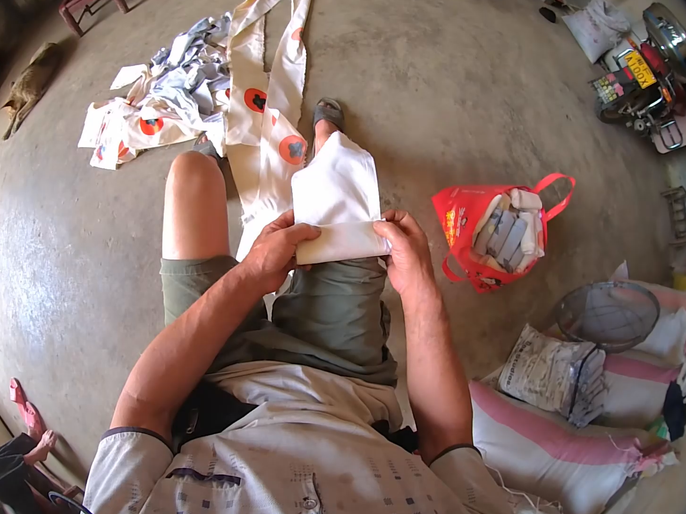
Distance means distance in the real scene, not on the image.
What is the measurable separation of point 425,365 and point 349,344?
0.379 feet

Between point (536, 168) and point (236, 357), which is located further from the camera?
point (536, 168)

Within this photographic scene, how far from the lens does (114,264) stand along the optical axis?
0.743m

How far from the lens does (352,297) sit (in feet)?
1.373

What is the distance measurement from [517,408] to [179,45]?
1.782m

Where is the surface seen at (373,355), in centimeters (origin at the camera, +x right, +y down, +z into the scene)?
(4.8, 15.3, 43.0)

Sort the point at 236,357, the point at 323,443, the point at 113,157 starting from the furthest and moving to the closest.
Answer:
1. the point at 113,157
2. the point at 236,357
3. the point at 323,443

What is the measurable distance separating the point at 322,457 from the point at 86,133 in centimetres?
124.1

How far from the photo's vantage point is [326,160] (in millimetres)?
439

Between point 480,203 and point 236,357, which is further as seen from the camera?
point 480,203

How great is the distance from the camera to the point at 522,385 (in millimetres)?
813

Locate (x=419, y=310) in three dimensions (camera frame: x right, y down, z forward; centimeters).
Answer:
(10.9, 7.5, 39.8)

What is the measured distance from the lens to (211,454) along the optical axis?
0.770 ft

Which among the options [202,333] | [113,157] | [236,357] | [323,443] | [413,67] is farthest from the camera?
[413,67]

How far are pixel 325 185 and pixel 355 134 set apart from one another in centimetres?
57.9

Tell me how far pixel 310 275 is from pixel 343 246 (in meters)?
0.075

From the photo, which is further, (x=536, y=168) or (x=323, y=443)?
(x=536, y=168)

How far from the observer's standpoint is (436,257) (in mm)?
934

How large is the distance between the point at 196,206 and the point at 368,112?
76.2 cm

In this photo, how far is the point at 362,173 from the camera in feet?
1.415

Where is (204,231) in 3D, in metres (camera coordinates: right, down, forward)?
(-0.192, -0.036, 0.370)

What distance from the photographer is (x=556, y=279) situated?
3.474ft

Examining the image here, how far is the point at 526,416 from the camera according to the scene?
28.86 inches
